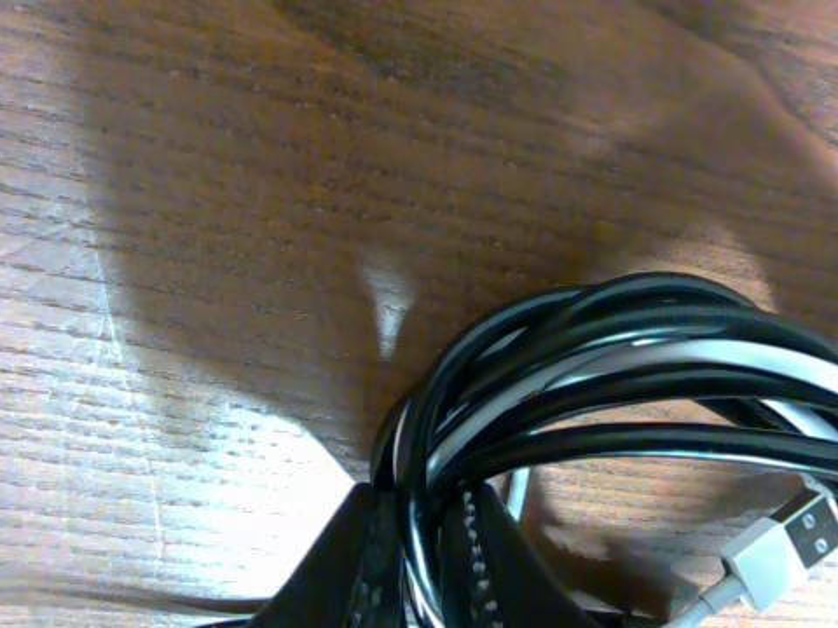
1. If I poke the left side of the white plug near 777,552, as seen in the image, does it move closer to the coil near 646,374? Return JSON.
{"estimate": "no"}
2. Which direction, left or right, would the white plug near 777,552 need to go to end up on the other side of the coil near 646,374 as seen by the camera? Return JSON.
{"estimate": "left"}
